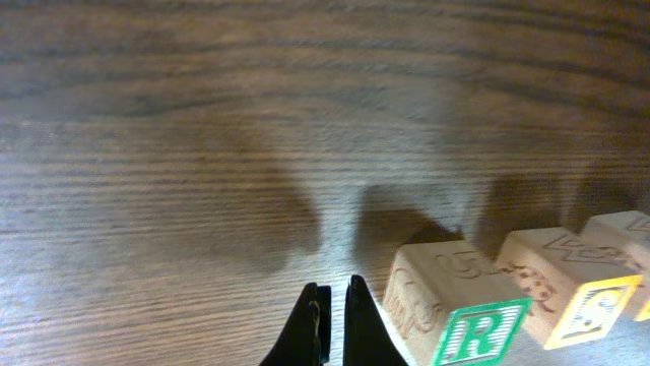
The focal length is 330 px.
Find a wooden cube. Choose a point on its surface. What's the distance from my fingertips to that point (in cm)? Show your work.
Where the fingertips would meet: at (322, 300), depth ≈ 9.5 cm
Wooden cube: at (457, 306), depth ≈ 9.2 cm
Ahead = object depth - fingertip depth = 9.2 - 9.5 = -0.3 cm
Right of the fingertips ≈ 3.8 cm
Down from the fingertips ≈ 0.1 cm
Distance = sqrt(ahead^2 + right^2 + down^2) = sqrt((-0.3)^2 + 3.8^2 + 0.1^2) = 3.8 cm
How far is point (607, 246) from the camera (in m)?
0.136
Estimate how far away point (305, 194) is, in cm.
9.6
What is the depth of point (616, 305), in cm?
11.7
